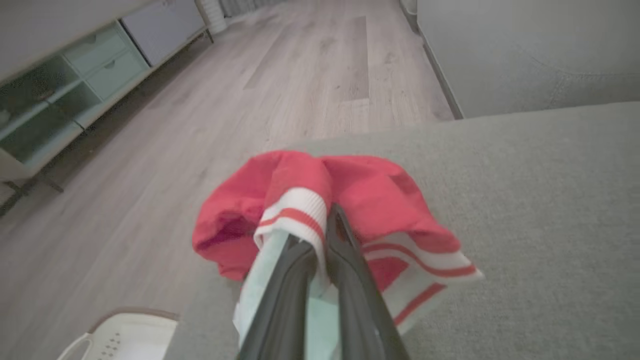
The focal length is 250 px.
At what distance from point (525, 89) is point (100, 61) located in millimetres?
1967

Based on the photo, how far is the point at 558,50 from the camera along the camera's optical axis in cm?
38.1

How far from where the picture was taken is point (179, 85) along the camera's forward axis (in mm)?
1781

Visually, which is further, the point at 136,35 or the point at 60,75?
the point at 136,35

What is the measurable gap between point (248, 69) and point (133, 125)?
2.652 ft

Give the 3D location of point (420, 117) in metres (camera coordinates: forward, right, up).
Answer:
(0.897, 0.374, 0.272)

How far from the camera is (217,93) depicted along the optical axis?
4.907ft

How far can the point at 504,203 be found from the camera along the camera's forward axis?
19.3cm

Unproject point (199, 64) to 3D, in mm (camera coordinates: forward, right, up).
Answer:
(2003, -1001, 1051)

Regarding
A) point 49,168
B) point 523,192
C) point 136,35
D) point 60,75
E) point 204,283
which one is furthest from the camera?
point 136,35

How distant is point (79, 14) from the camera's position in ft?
4.584

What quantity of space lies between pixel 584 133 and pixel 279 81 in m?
1.391

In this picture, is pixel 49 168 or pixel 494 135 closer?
pixel 494 135

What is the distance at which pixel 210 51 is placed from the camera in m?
2.205

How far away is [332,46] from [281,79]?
43.6 cm

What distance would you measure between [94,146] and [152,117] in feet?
1.218

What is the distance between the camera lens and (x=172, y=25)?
185.6 cm

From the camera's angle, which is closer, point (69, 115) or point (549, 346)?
point (549, 346)

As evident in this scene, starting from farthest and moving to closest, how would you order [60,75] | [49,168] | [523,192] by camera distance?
[49,168], [60,75], [523,192]

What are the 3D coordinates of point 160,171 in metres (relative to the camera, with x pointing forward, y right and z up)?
(1.071, -0.707, 0.086)

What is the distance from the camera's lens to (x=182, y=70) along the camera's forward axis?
6.575 ft

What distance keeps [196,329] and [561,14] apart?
0.751 m

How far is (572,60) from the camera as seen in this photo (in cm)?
36.1
